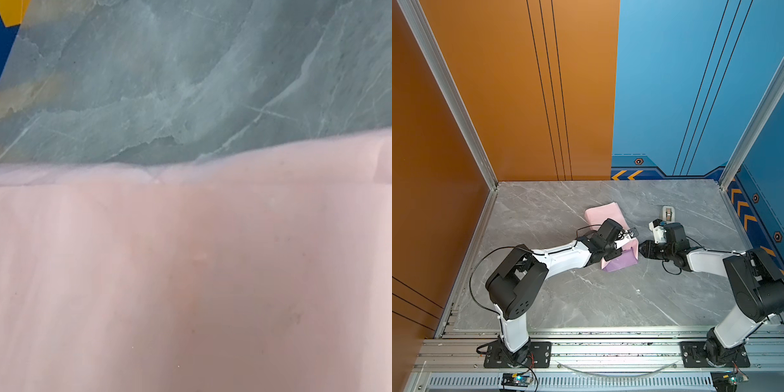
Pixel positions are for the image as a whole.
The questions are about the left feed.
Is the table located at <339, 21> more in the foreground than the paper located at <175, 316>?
no
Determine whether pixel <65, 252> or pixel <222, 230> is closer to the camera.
pixel <222, 230>
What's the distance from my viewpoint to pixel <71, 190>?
approximately 16 centimetres
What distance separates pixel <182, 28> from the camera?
approximately 28 centimetres
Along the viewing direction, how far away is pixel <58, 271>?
approximately 16 centimetres
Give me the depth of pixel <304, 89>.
approximately 21 centimetres
